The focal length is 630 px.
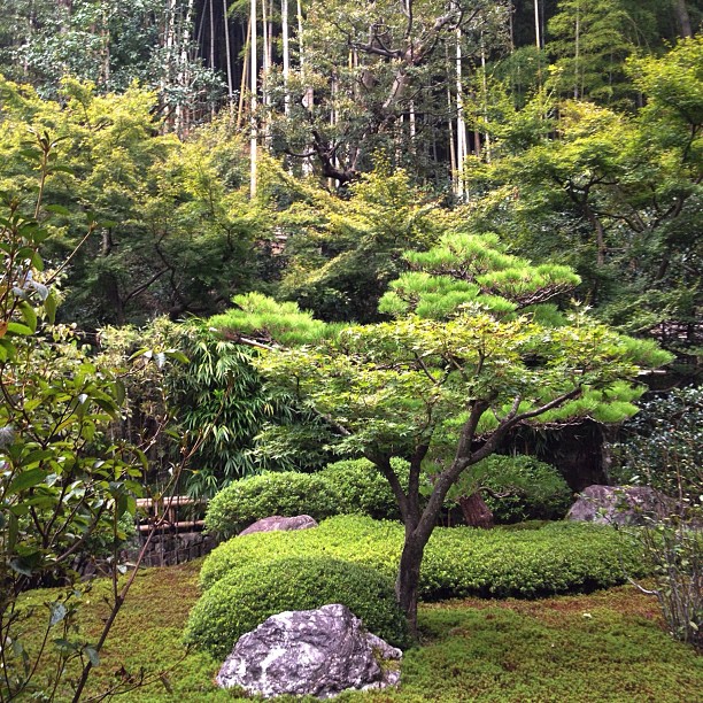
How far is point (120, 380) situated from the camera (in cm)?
108

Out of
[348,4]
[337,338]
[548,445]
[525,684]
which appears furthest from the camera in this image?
[348,4]

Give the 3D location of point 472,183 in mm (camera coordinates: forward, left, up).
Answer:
(8305, -1588, 2204)

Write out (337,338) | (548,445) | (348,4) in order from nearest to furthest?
(337,338), (548,445), (348,4)

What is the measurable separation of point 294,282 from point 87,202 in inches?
89.7

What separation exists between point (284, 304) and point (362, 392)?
3.86 ft

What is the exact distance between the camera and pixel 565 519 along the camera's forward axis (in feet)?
18.2

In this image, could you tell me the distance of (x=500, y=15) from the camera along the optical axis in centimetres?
970

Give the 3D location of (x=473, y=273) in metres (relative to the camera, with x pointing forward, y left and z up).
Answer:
(3.76, -0.72, 0.46)

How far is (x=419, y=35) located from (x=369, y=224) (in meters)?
4.57

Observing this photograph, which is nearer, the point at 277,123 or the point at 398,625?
the point at 398,625

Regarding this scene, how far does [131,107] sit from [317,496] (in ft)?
16.7

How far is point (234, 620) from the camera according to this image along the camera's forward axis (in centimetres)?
302

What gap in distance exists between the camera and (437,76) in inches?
433

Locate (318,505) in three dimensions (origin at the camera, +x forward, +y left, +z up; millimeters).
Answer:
(5211, 269, -1270)

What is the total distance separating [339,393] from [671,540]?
1769 millimetres

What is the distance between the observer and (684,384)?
19.9 feet

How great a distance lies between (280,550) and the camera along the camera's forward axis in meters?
4.04

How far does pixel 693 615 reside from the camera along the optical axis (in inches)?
119

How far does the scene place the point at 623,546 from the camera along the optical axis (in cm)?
436

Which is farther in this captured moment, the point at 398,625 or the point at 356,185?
the point at 356,185

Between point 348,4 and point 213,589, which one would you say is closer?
point 213,589

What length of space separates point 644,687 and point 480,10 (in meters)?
9.76
